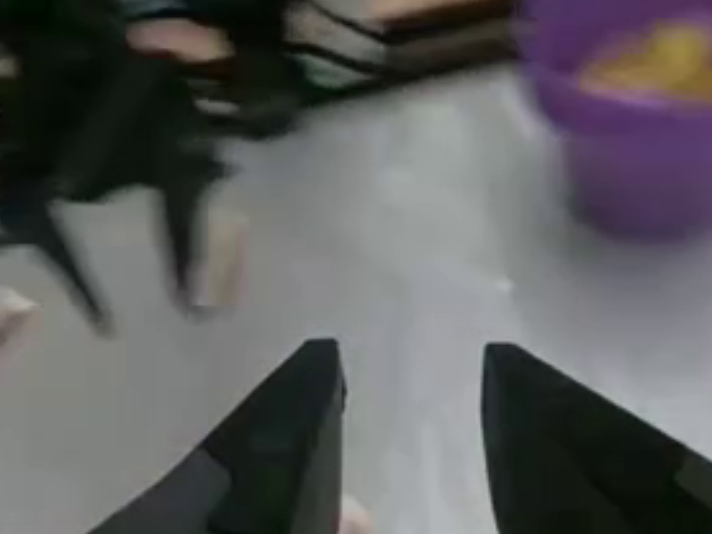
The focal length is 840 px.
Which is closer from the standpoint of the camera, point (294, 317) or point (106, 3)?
point (106, 3)

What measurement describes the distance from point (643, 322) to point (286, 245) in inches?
8.68

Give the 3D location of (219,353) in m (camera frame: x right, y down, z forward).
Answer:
(-0.081, 0.050, 0.492)

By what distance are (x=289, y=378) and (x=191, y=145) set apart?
0.289m

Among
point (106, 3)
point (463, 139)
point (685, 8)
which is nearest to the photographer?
point (106, 3)

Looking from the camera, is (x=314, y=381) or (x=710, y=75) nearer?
(x=314, y=381)

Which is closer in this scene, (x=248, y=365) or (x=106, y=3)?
(x=106, y=3)

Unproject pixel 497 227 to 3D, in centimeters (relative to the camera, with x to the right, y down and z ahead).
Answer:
(8.5, -2.5, 51.0)

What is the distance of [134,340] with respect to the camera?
51.0 centimetres

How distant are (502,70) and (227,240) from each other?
23.4cm

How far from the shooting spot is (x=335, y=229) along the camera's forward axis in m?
0.536

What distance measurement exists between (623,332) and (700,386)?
0.154ft

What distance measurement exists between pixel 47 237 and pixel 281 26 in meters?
0.288

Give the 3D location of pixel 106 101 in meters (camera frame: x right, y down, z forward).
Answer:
(-0.093, -0.062, 0.307)

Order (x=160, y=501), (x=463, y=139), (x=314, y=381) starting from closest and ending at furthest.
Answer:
(x=160, y=501) → (x=314, y=381) → (x=463, y=139)

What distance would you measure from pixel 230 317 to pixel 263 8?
21.5 cm

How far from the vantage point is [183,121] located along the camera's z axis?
0.342m

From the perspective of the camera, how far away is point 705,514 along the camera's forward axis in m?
0.067

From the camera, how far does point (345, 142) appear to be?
58.8 cm

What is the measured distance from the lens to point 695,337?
1.429 feet

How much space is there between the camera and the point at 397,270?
0.504 metres

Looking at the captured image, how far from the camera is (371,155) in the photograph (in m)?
0.574

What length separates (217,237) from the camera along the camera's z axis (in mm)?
553
